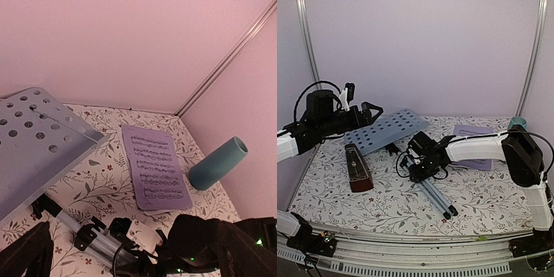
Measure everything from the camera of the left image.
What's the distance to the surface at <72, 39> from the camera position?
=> 425 mm.
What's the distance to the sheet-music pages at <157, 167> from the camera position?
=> 610 mm.
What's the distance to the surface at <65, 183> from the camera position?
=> 410 mm.
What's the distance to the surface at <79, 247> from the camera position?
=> 312 mm.
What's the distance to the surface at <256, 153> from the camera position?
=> 706 mm.
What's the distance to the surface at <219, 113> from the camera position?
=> 829 mm.
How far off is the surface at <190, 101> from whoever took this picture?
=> 916 mm.
